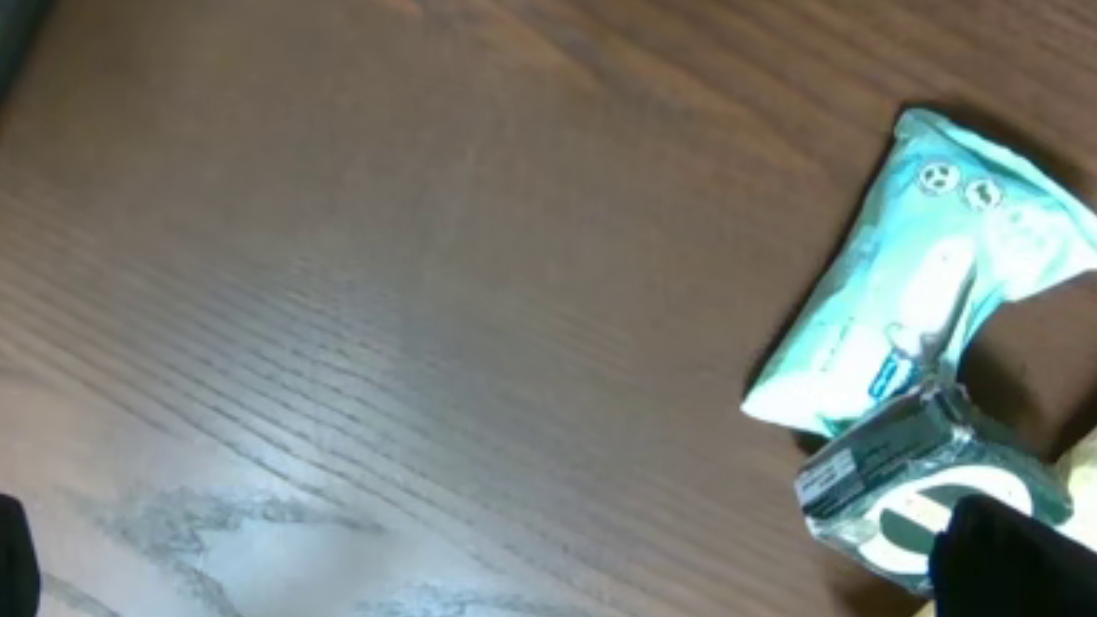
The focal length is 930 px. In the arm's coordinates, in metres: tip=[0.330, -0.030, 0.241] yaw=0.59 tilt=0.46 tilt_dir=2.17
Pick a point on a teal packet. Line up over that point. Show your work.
Teal packet: pixel (972, 235)
Where the gripper would land: (471, 321)
Error right in the picture: about 0.168 m
Error up in the picture: about 0.034 m
Picture right, in the arm's axes = (cos(yaw), sin(yaw)) = (cos(0.59), sin(0.59)) = (0.831, 0.556)
Picture up, in the arm's axes = (-sin(yaw), cos(yaw)) = (-0.556, 0.831)
Move = error right * picture right + error up * picture up = 0.168 * (0.831, 0.556) + 0.034 * (-0.556, 0.831) = (0.121, 0.122) m
Goal = tip + move = (0.330, -0.030) + (0.121, 0.122) = (0.451, 0.092) m
Length of the move = sqrt(0.121^2 + 0.122^2) = 0.172 m
Lined up already (within 0.02 m)? 0.172 >= 0.02, so no
